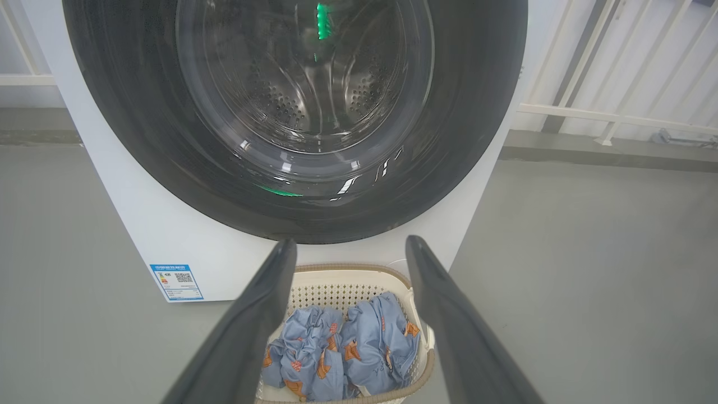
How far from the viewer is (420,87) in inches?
14.34

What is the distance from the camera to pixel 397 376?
0.429 metres

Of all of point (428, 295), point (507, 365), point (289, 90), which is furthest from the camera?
point (289, 90)

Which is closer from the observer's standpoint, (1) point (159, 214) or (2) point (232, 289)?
(1) point (159, 214)

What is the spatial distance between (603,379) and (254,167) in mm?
750

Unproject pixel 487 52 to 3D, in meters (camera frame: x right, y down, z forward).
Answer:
(0.147, -0.163, 0.310)

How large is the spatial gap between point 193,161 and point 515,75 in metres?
0.411

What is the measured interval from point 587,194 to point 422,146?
44.24 inches

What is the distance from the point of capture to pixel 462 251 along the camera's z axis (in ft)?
2.535

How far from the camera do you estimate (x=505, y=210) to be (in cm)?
96.8

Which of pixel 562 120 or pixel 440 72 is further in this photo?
pixel 562 120

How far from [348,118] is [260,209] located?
7.28 inches

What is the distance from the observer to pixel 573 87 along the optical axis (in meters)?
1.289

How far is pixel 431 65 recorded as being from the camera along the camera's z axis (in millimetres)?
343

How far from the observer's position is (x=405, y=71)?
1.193 ft

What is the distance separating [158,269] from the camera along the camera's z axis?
1.599 ft

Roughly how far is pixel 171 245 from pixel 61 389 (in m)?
0.293

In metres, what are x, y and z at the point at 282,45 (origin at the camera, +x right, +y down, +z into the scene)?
(-0.096, -0.192, 0.351)

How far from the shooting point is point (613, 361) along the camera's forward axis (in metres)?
0.539

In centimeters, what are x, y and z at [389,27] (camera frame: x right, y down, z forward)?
(4.0, -21.0, 34.3)

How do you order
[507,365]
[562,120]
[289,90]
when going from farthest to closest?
[562,120] > [289,90] > [507,365]

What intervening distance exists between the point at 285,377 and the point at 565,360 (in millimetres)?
541

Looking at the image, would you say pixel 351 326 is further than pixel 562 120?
No
